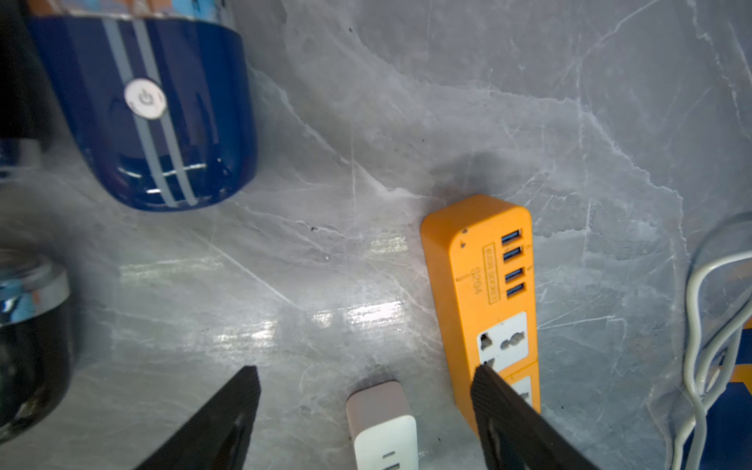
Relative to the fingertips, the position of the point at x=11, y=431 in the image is lower.
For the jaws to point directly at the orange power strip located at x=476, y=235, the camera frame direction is up.
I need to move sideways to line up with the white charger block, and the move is 0.7 centimetres right.
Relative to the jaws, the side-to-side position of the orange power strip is 5.4 centimetres right.
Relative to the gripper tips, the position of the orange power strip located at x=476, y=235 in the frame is higher.
